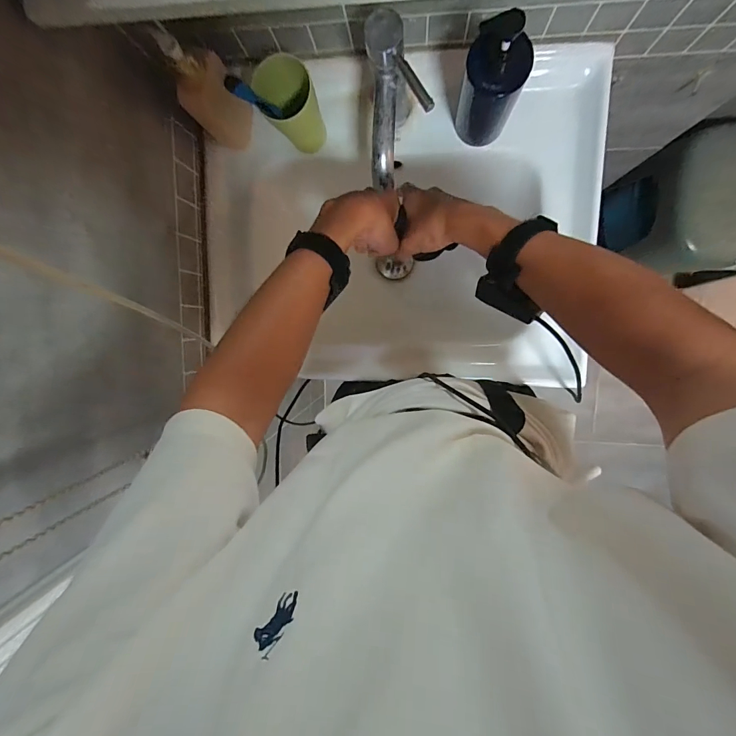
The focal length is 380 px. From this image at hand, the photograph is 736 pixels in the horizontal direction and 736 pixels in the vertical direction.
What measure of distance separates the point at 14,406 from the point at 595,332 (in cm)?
46.8

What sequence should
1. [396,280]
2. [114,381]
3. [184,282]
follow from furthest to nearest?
[396,280] > [184,282] > [114,381]

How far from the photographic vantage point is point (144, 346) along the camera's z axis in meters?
0.456

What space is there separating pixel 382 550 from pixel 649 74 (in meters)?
0.795

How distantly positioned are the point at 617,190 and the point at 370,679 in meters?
1.295

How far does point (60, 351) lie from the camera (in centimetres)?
35.7

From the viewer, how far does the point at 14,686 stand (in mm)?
162

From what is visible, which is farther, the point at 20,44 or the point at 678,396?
the point at 20,44

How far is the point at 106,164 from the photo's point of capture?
1.320 feet

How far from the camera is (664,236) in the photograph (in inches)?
36.62

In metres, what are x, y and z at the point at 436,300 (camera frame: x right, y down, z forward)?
(0.136, -0.134, 0.761)

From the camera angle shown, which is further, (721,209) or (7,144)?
(721,209)

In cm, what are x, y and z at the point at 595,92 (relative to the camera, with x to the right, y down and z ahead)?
(31.4, -38.0, 53.2)

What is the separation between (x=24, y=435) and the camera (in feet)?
1.077

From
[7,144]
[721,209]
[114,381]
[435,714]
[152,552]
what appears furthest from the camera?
[721,209]

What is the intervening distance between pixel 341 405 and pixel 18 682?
32.8cm

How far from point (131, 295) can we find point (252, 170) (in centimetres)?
29.1

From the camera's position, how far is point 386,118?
45.9 cm

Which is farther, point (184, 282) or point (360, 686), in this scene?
point (184, 282)

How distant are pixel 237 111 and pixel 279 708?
25.84 inches

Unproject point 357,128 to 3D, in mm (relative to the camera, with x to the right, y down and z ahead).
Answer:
(-16, -373, 599)

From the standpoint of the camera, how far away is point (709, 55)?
548 mm

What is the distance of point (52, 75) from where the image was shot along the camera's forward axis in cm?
34.5
